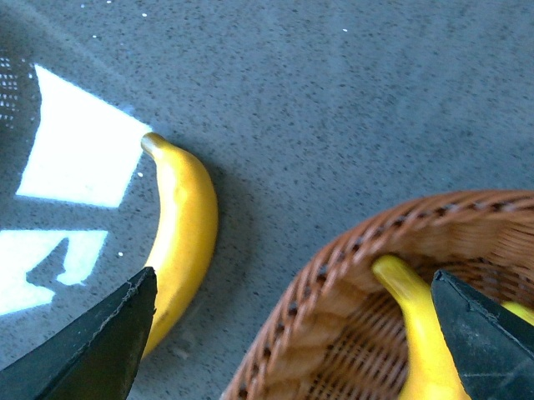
(1) how far forward along the gripper's axis is the wicker basket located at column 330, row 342 relative to the finger tips
Solution: Roughly 6.8 cm ahead of the tips.
(2) How much more must the gripper move forward for its fingers to be level with the banana located at column 184, row 242?
Solution: Roughly 10.5 cm ahead of the tips.
(3) For this frame, decide whether the end effector is aligned with the banana located at column 184, row 242 to within 4 cm. (Y/N)
Solution: N
(4) What lateral and vertical jog brings the TCP onto the line toward the wicker basket?
Solution: About 3.4 cm to the right and 12.0 cm down.
